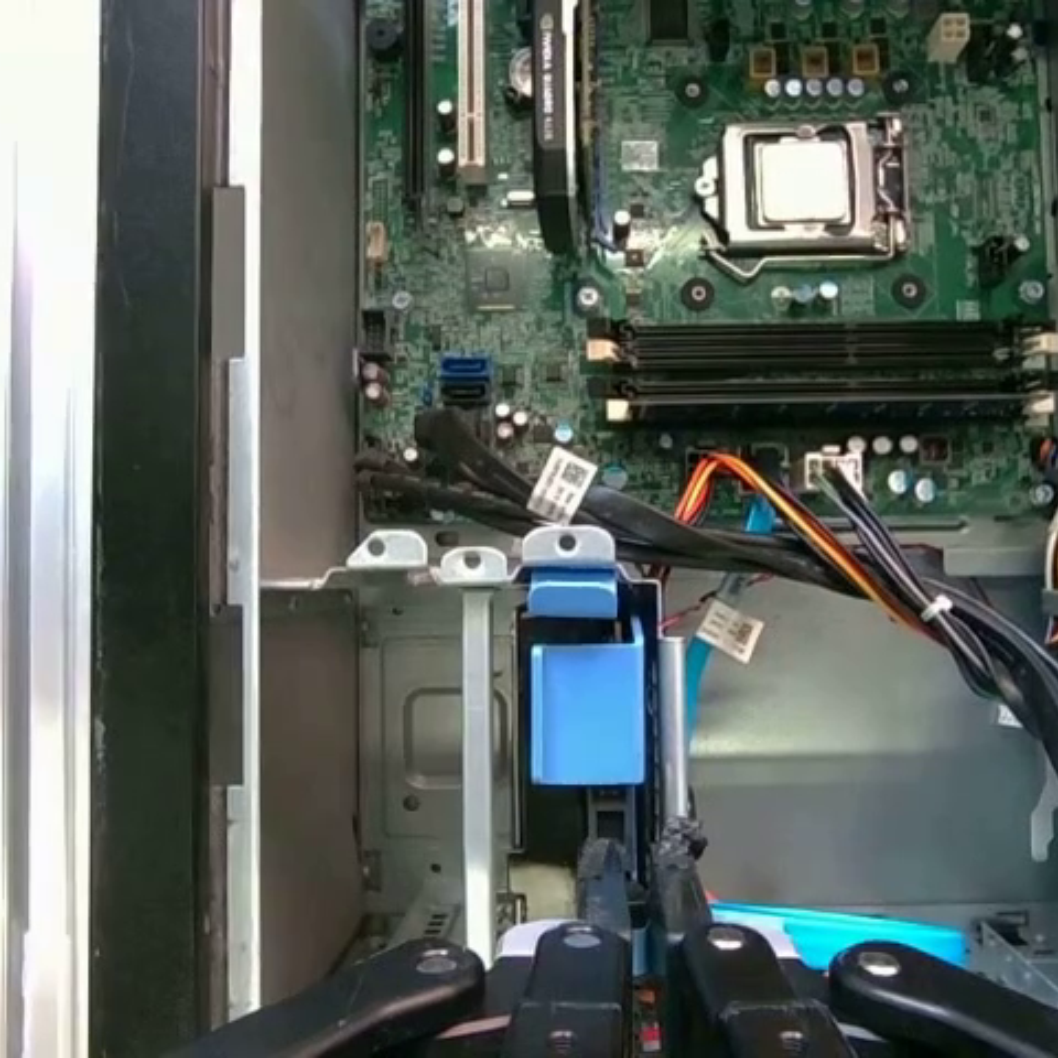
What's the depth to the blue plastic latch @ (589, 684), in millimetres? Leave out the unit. 164
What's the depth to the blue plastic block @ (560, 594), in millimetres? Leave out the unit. 159
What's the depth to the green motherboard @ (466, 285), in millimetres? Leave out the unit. 308
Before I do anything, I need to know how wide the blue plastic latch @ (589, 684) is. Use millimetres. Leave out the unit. 20
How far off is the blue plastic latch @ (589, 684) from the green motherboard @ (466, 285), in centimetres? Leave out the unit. 19
